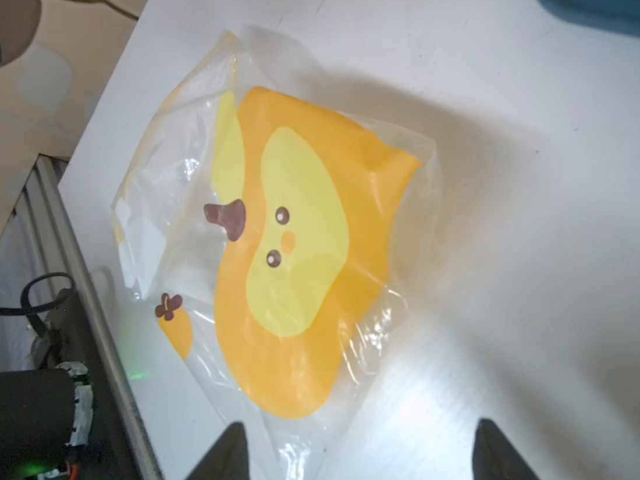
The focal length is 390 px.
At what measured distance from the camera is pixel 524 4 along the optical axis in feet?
0.488

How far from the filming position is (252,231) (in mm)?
166

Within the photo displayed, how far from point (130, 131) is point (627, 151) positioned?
0.353 meters

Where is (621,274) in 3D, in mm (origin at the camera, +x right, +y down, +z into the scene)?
(97, 10, 117)

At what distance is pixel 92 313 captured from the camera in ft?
1.064

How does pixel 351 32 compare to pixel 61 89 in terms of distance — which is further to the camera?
pixel 61 89

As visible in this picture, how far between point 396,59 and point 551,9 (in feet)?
0.224

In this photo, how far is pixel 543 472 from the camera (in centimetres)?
12.4

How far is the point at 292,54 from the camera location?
9.17 inches

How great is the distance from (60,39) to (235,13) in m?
0.280

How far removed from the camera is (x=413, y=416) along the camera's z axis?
15.3 centimetres

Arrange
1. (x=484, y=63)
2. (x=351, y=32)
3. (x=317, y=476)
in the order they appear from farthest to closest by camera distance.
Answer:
(x=351, y=32)
(x=317, y=476)
(x=484, y=63)

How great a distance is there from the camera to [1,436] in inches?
9.85

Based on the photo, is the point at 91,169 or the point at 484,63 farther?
the point at 91,169

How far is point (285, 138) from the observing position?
155 mm

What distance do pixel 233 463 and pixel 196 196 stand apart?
13.2 cm

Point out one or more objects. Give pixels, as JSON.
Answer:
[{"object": "clear resealable bag", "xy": [270, 242]}]

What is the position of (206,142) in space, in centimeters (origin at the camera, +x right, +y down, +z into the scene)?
(-5.4, -4.4, 19.2)
